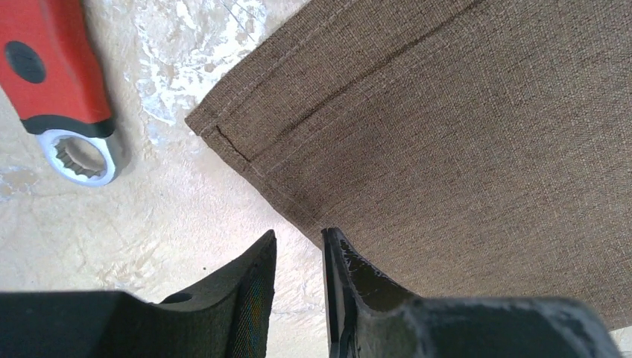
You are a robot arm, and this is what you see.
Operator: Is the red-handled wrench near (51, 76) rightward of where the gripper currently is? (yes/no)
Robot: no
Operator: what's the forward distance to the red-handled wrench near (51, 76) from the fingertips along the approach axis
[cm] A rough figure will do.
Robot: Around 2 cm to go.
